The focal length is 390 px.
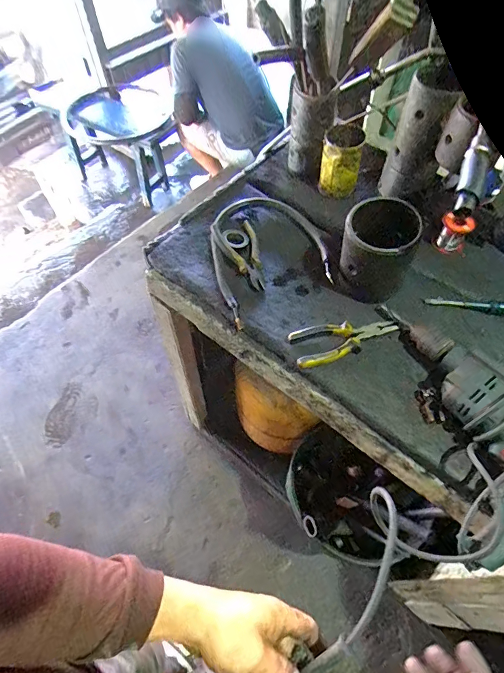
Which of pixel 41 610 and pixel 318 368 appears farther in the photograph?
pixel 318 368

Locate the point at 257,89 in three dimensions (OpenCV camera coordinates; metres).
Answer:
(0.024, -1.053, 1.674)

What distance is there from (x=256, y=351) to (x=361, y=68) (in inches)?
19.11

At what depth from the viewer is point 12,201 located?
2.452 meters

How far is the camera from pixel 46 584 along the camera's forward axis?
320mm

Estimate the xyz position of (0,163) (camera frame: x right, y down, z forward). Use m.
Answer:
(-1.446, -0.995, 2.255)

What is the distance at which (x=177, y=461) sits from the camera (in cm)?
124.0

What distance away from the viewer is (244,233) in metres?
0.718

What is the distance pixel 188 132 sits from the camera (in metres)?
1.873

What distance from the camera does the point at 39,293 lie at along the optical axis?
172.3cm

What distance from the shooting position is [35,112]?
229.2cm

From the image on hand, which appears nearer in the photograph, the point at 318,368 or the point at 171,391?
the point at 318,368

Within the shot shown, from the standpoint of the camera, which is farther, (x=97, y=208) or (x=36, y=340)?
(x=97, y=208)

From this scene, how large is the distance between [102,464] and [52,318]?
0.574 m

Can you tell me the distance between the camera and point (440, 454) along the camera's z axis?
1.706 ft

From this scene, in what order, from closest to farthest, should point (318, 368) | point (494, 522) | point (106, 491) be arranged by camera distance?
point (494, 522)
point (318, 368)
point (106, 491)

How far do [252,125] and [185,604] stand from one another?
1850mm

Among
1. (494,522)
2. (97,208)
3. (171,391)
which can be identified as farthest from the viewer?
(97,208)

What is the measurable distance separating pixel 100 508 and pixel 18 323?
72.2 centimetres

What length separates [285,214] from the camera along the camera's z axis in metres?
0.730

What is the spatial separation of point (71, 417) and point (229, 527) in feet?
2.042

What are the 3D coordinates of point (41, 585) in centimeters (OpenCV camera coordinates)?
(-17.1, 20.2, 31.8)

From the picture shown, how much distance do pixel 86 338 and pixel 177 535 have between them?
2.446 feet
